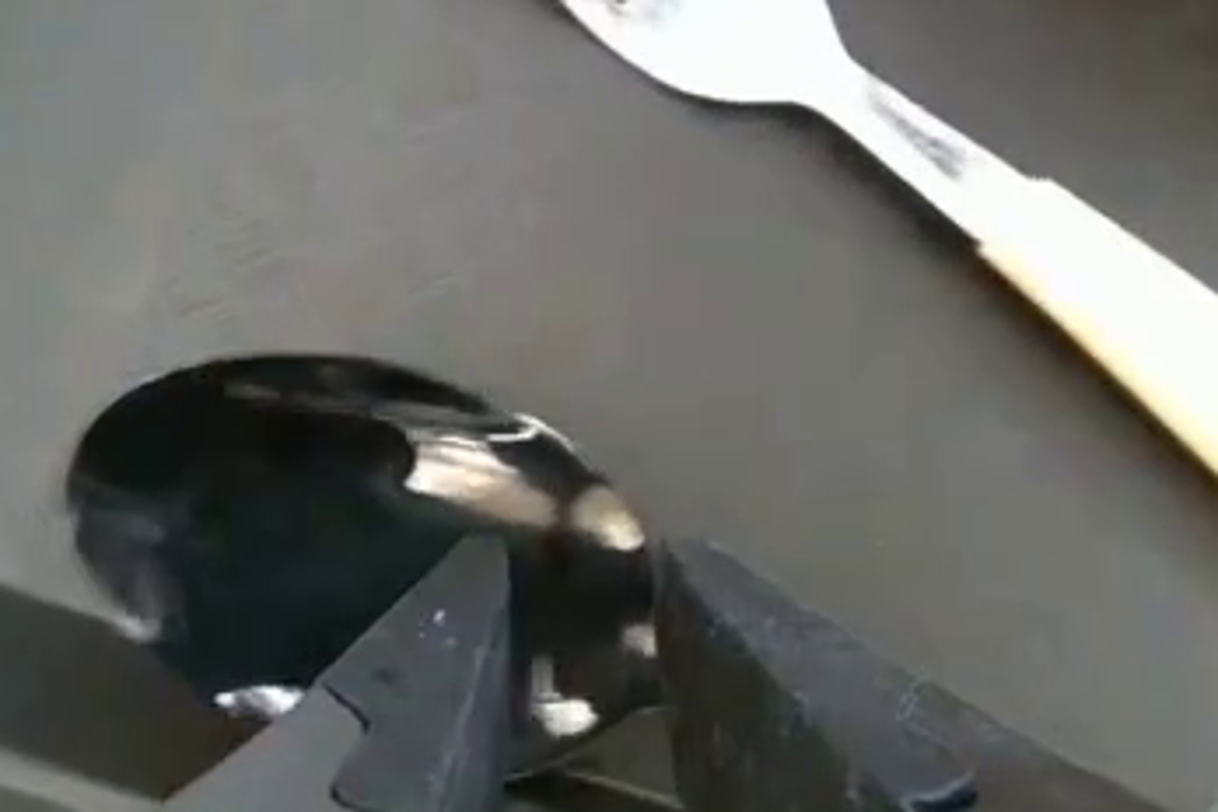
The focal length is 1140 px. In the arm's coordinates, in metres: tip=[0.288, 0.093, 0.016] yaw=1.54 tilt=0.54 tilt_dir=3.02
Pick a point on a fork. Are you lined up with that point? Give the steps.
Fork: at (705, 12)
Where the gripper would land: (573, 611)
Gap right in the picture ≈ 0.018 m
Gap up in the picture ≈ 0.074 m
Picture right, in the arm's axes = (cos(yaw), sin(yaw)) = (cos(1.54), sin(1.54)) = (0.031, 1.000)
Picture up, in the arm's axes = (-sin(yaw), cos(yaw)) = (-1.000, 0.031)
Move = gap right × picture right + gap up × picture up = 0.018 × (0.031, 1.000) + 0.074 × (-1.000, 0.031) = (-0.073, 0.020) m
Goal = tip + move = (0.288, 0.093) + (-0.073, 0.020) = (0.215, 0.113) m
Length of the move = √((-0.073)² + 0.020²) = 0.076 m
Lined up (within 0.02 m)? 0.076 ≥ 0.02, so no
